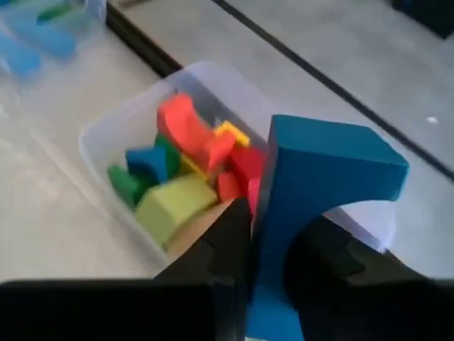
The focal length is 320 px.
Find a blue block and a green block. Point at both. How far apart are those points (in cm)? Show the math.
Blue block: at (146, 159), depth: about 25.5 cm
Green block: at (174, 200), depth: about 23.0 cm
Difference across the image: about 4.0 cm
Depth difference = 25.5 - 23.0 = 2.5 cm
Total distance = sqrt(difference across the image^2 + depth difference^2) = sqrt(4.0^2 + 2.5^2) = 4.7 cm
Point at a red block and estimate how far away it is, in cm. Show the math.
Pixel: (181, 127)
Edges: (169, 139), (195, 113)
Apparent span = sqrt((195 - 169)^2 + (139 - 113)^2) = 37 px
True span: about 3.2 cm
Distance = focal length * true span / apparent span = 320 * 3.2 / 37 = 27.7 cm
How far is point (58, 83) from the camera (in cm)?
33.2
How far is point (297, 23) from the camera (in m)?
1.973
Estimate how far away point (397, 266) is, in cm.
6.3
